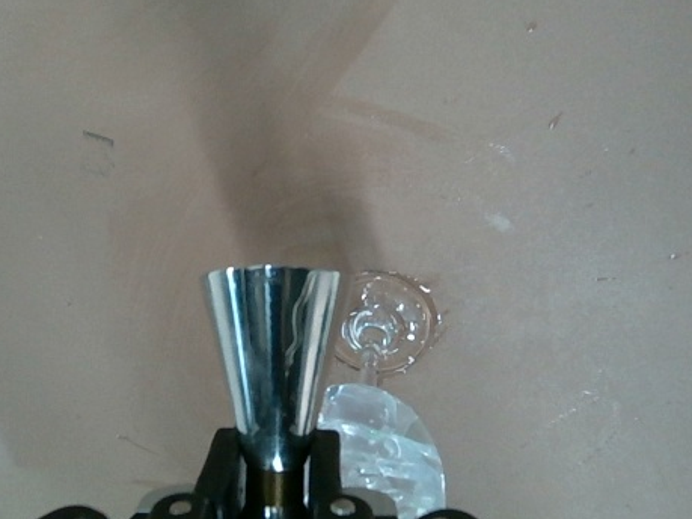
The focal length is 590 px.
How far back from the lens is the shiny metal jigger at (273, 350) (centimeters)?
roughly 14.5 centimeters

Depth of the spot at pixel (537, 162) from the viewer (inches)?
roughly 12.4 inches

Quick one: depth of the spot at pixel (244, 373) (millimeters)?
roughly 145 millimeters

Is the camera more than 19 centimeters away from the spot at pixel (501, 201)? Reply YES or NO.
YES

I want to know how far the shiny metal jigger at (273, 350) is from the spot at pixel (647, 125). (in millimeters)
roughly 249 millimeters

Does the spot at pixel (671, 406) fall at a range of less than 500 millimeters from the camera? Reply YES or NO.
YES

